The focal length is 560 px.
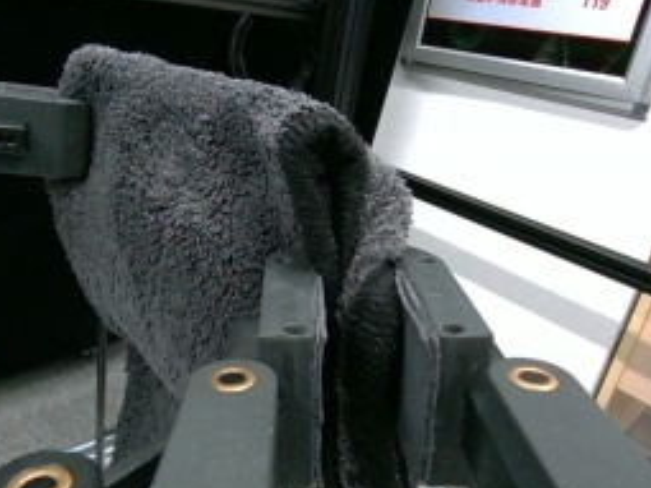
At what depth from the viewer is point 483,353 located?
0.254ft

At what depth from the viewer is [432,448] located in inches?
3.17

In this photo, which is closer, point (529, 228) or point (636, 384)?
point (529, 228)

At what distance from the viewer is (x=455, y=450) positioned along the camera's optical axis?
0.266 ft

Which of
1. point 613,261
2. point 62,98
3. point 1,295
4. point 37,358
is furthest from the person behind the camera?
point 37,358

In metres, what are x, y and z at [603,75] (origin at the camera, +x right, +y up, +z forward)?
(0.578, 0.351, 1.182)

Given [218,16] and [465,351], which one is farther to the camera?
[218,16]

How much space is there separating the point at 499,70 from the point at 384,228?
1334 mm

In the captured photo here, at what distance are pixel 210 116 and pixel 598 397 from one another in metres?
1.40

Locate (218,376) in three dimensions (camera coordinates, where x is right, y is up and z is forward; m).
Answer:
(-0.014, -0.017, 0.069)

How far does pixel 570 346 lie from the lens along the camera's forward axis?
1324mm

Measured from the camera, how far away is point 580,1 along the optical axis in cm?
118.3

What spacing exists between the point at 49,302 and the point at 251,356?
1371mm

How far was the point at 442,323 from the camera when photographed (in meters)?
0.08

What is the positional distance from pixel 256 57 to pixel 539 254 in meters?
0.82

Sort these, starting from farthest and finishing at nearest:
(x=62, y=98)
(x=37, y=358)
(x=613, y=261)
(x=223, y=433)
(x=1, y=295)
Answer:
(x=37, y=358) → (x=1, y=295) → (x=613, y=261) → (x=62, y=98) → (x=223, y=433)

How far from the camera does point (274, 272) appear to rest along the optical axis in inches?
3.81

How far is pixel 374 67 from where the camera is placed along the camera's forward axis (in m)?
1.36

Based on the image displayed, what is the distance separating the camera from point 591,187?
4.013ft

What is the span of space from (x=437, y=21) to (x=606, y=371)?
933 mm

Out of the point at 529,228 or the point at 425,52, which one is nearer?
the point at 529,228

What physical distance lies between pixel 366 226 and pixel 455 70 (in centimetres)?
140.0

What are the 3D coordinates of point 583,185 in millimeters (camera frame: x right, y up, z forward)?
(560, 127, 1233)
